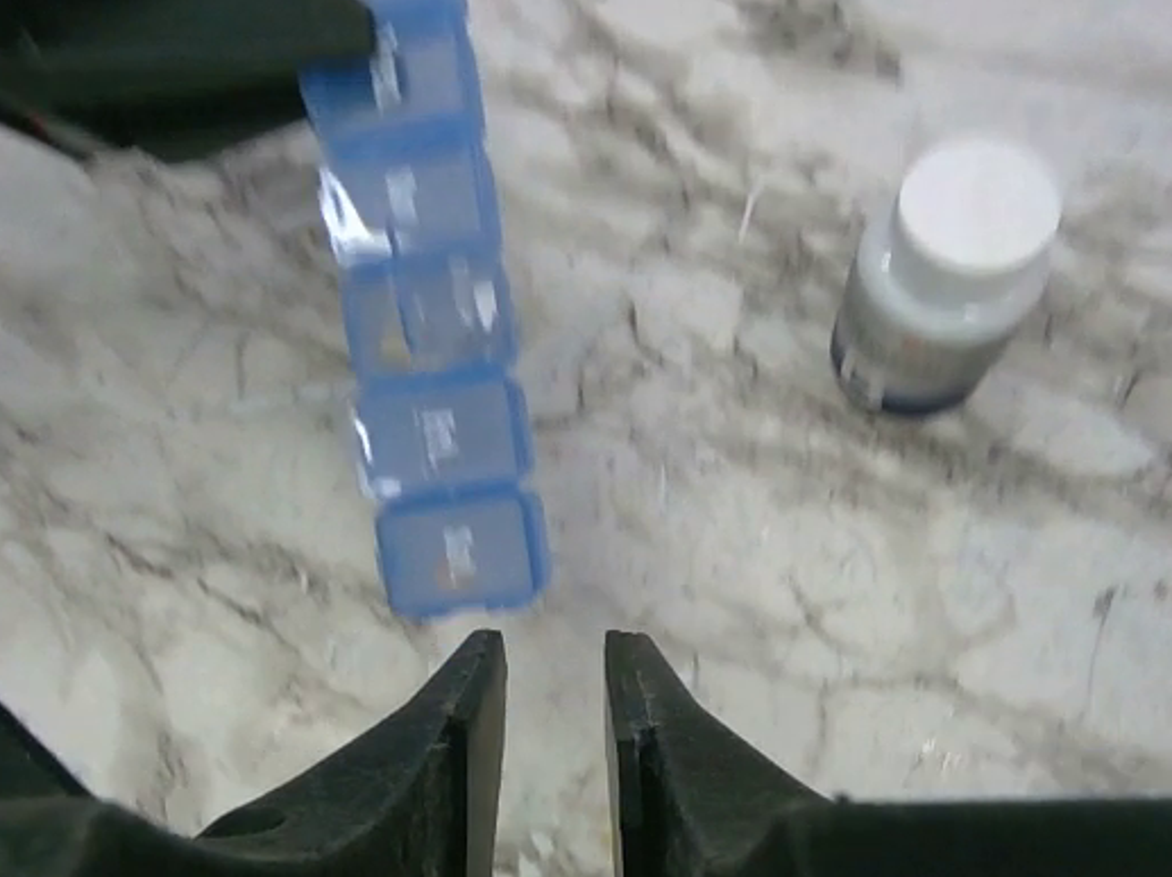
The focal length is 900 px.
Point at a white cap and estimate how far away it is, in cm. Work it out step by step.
Pixel: (978, 200)
Edges: (898, 207), (1059, 207)
Span in the image = 1059 - 898 = 161 px
Actual span ≈ 3.8 cm
Depth = focal length × actual span / span in the image = 900 × 3.8 / 161 = 21.2 cm
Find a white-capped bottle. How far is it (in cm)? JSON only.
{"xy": [950, 264], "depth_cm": 21.4}
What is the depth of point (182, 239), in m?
0.346
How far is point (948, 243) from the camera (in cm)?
21.5
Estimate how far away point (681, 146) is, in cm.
33.0
